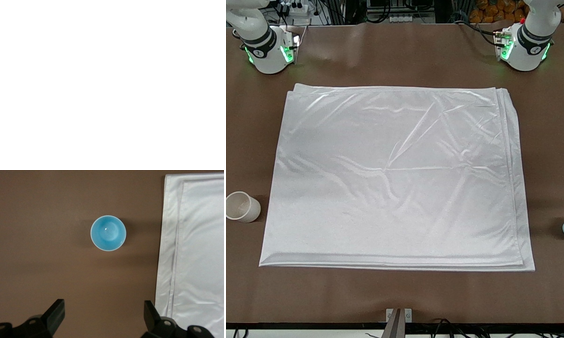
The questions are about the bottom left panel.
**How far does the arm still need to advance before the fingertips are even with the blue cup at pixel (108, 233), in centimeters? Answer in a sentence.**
Projected onto the approach axis, the distance from the fingertips to the blue cup at pixel (108, 233) comes to 21.2 cm.

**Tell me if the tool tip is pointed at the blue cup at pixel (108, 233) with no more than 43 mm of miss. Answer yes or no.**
no

